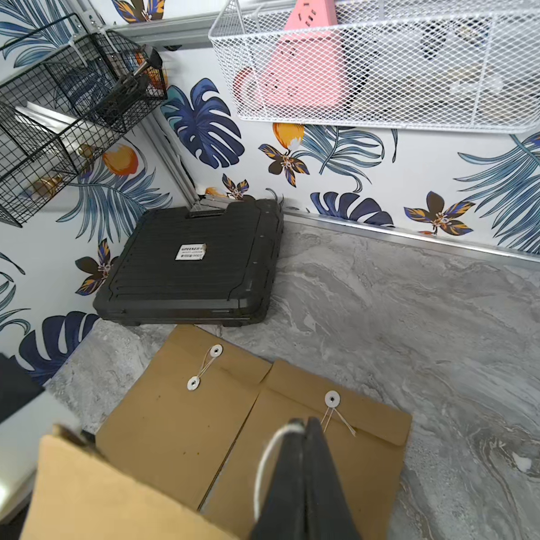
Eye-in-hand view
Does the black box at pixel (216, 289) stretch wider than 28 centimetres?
yes
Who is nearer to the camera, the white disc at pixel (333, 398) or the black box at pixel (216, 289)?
the white disc
